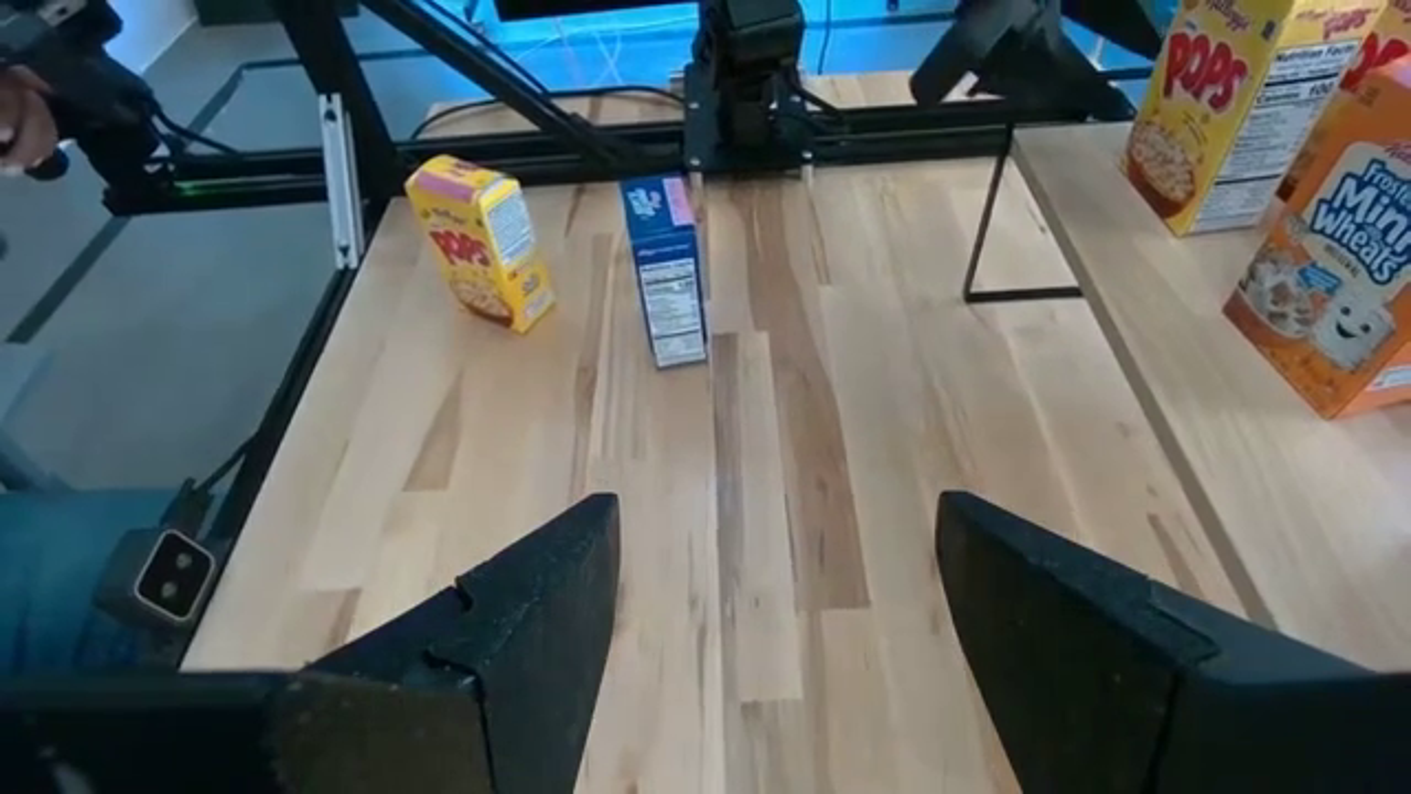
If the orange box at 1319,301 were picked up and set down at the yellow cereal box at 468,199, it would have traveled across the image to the left.
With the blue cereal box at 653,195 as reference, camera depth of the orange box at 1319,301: closer.
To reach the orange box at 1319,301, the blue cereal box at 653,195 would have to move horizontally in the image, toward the right.
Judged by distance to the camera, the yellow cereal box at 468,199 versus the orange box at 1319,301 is farther.
